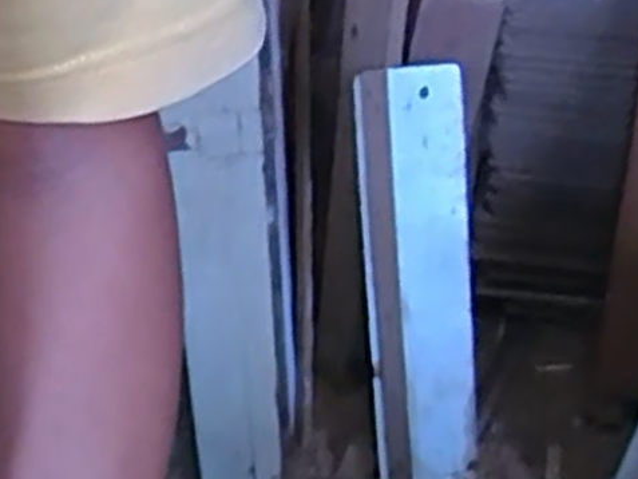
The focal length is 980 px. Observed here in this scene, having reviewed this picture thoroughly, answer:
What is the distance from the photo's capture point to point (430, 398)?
4.473 ft

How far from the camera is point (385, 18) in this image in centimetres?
130.6

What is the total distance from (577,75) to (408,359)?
439 millimetres

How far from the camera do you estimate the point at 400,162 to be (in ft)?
4.356

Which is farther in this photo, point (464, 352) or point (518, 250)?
point (518, 250)

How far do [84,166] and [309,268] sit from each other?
119.4 cm

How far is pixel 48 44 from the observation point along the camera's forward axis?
278 millimetres

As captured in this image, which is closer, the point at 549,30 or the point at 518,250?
the point at 549,30

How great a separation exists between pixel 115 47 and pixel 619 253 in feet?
4.126

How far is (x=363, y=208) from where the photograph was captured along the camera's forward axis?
1341 mm

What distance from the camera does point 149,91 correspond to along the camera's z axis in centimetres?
30.1

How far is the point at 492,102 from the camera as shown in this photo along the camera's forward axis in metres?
1.379

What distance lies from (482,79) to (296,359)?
489mm

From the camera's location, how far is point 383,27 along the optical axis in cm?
131.3

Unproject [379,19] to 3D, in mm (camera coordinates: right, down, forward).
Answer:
(79, -282, 1310)

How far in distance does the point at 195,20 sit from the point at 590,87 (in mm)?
1116

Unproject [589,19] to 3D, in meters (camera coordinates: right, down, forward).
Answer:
(0.339, -0.272, 1.259)

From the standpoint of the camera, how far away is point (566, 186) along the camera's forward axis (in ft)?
4.725

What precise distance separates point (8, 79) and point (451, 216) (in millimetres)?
1074

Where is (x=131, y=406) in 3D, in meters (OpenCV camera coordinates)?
(-0.068, 0.061, 0.352)
